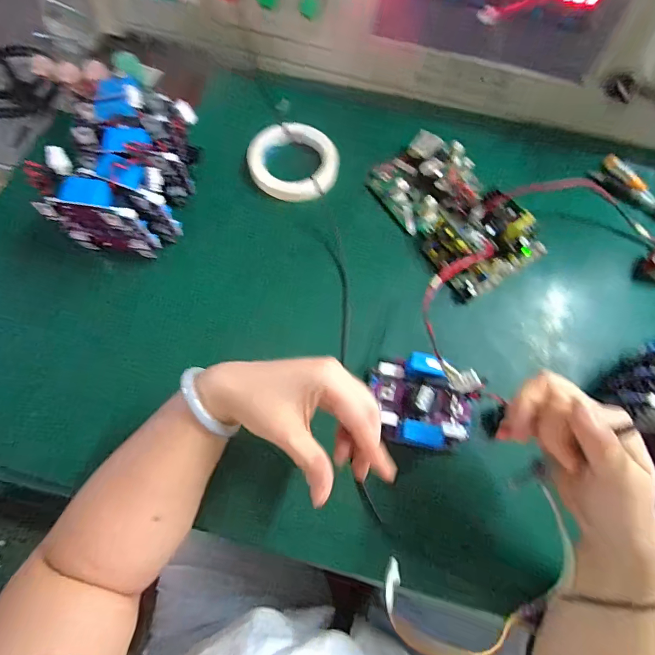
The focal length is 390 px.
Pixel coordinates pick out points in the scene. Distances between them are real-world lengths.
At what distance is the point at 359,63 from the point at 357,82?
22mm

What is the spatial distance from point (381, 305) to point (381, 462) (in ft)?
0.626

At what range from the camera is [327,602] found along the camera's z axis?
515 millimetres

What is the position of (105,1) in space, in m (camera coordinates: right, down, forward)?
(-0.285, -0.418, 0.498)

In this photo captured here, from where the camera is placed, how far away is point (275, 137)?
46.7cm

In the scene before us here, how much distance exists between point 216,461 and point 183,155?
1.145 feet

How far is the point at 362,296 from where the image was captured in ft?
1.380

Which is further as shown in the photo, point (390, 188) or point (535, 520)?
point (390, 188)

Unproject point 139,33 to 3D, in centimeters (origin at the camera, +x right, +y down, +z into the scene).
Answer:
(-25.6, -40.1, 53.0)

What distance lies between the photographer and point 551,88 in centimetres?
45.8

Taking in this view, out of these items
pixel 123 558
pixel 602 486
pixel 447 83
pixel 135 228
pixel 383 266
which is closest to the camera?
pixel 602 486

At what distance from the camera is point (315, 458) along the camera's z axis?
26.9 cm

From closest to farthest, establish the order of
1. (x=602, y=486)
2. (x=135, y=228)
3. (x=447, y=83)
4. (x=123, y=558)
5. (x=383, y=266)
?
1. (x=602, y=486)
2. (x=123, y=558)
3. (x=135, y=228)
4. (x=383, y=266)
5. (x=447, y=83)

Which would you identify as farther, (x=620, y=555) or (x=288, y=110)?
(x=288, y=110)

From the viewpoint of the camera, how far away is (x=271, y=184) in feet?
1.527

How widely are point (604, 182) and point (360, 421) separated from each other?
0.465 metres

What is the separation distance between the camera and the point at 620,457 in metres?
0.240

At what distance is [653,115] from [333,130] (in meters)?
0.378

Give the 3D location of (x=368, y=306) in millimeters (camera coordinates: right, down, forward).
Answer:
(45, -23, 420)

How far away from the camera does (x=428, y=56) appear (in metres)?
0.469

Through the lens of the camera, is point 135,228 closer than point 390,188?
Yes

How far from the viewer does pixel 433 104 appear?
509 mm

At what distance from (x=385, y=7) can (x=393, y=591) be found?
582mm
